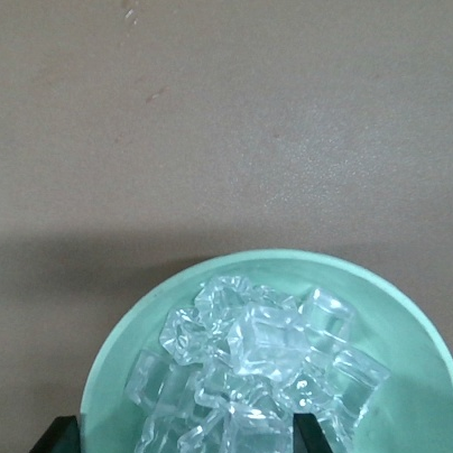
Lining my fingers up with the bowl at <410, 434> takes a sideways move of nine centimetres right.
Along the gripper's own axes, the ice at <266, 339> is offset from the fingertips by three centimetres right, three centimetres up and one centimetre forward.
